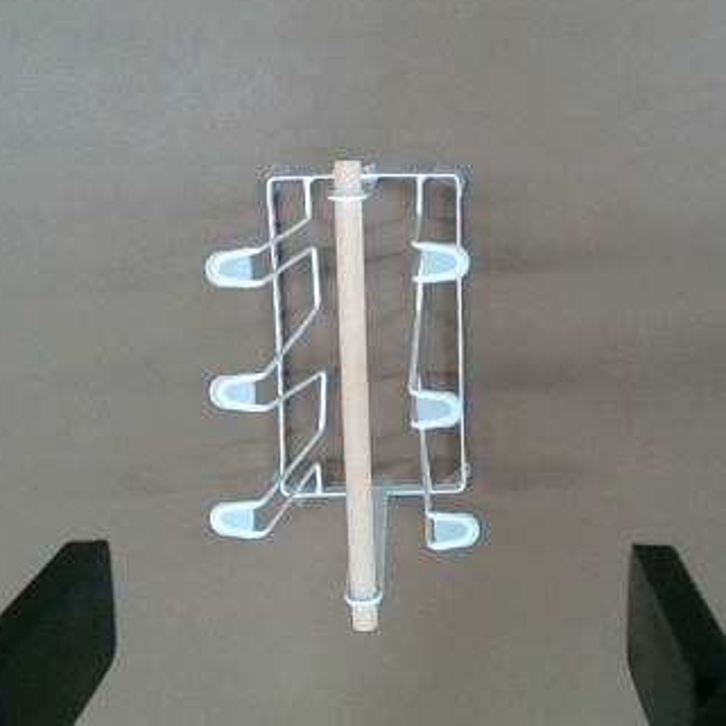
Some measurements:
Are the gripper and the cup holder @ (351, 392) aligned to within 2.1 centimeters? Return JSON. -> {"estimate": false}
